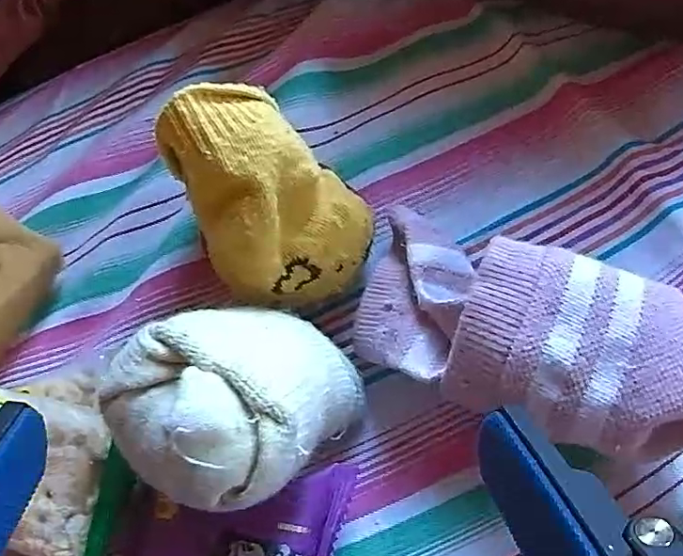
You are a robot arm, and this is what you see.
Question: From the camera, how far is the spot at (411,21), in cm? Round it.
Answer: Roughly 26 centimeters from the viewpoint.

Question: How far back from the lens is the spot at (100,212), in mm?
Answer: Looks like 236 millimeters.

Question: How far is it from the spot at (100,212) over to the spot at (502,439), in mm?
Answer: Roughly 197 millimeters in a straight line.

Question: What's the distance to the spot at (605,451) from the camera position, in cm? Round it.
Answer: Estimated at 14 centimeters.

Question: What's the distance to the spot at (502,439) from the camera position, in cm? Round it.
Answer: It's 11 centimeters away.

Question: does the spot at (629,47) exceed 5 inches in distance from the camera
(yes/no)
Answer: Yes

